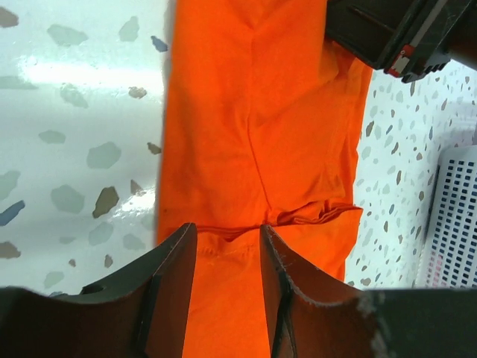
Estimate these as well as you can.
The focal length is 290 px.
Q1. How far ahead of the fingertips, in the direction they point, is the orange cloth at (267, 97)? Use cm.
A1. 11 centimetres

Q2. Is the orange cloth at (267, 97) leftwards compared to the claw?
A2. Nope

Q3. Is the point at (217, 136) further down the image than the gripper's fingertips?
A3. Nope

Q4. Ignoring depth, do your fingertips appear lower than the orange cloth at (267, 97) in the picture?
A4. Yep

